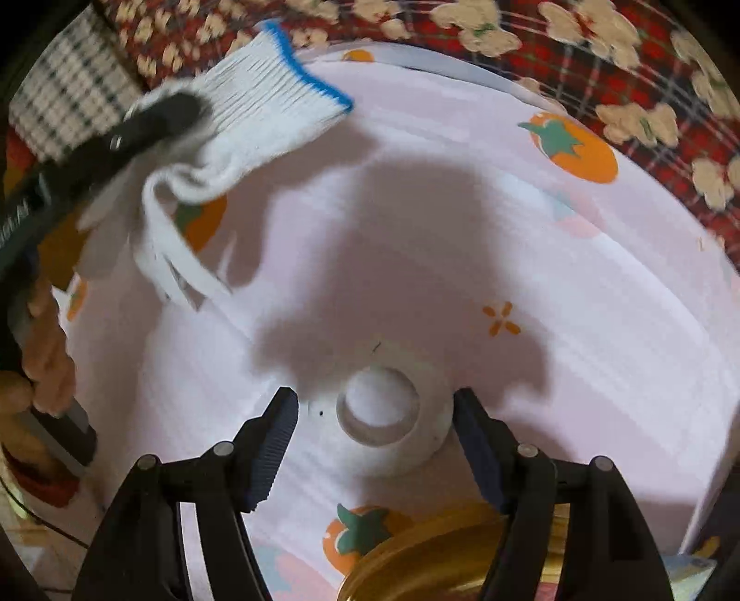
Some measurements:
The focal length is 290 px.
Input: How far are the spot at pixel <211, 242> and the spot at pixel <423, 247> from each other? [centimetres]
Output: Approximately 14.8cm
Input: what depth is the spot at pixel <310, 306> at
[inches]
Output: Approximately 5.8in
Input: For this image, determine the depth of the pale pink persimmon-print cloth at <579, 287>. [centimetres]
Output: Approximately 12.8cm
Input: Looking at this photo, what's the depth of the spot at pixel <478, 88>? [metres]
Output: Approximately 0.186m
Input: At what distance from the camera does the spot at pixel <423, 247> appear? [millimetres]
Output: Approximately 149mm
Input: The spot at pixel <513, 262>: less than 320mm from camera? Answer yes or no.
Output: Yes
